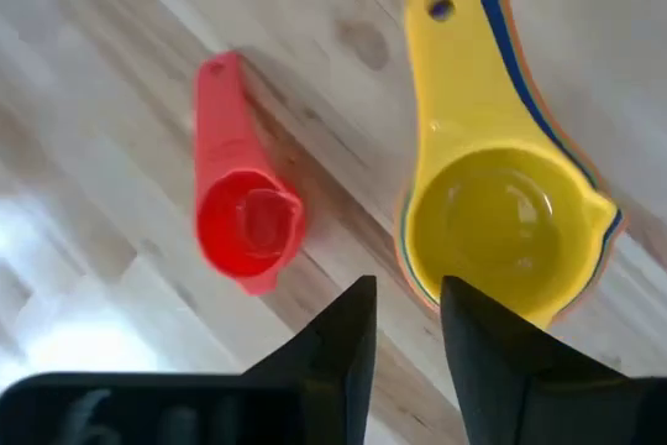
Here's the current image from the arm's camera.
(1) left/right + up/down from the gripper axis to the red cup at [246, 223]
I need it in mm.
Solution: It's 87 millimeters left and 24 millimeters down in the gripper's frame.
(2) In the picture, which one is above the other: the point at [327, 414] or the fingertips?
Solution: The fingertips appear above the point at [327, 414] in the picture.
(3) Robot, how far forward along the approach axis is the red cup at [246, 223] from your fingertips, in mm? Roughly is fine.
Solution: 125 millimeters from the fingertips.
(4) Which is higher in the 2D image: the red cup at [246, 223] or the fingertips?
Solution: In the 2D image, the red cup at [246, 223] appears higher than the fingertips.
